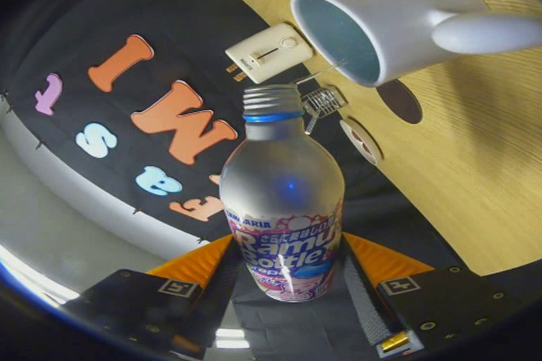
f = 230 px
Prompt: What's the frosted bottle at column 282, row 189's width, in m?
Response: 0.06

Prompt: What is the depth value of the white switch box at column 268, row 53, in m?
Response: 0.44

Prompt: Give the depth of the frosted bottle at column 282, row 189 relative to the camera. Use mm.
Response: 99

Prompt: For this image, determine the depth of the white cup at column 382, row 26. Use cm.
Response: 7

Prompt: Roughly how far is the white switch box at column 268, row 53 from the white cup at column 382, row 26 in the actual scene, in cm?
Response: 42

